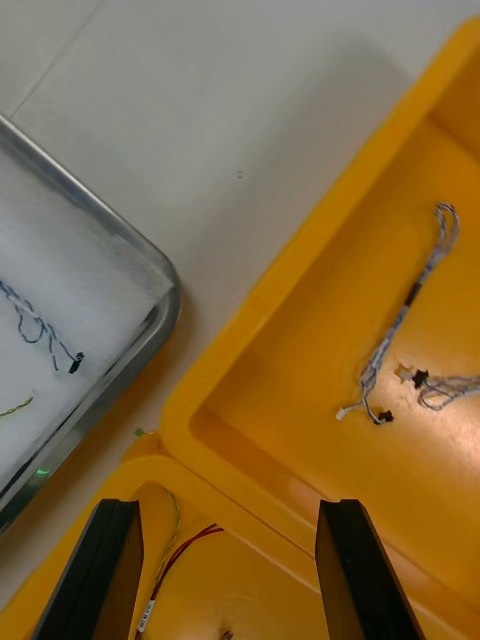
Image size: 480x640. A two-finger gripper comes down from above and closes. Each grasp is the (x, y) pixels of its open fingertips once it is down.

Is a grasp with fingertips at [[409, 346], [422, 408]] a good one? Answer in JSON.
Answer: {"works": true}

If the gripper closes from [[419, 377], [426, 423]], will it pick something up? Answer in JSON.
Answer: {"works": false, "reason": "finger_hits_object"}

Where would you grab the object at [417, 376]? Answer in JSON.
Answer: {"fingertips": [[414, 353], [418, 400]]}

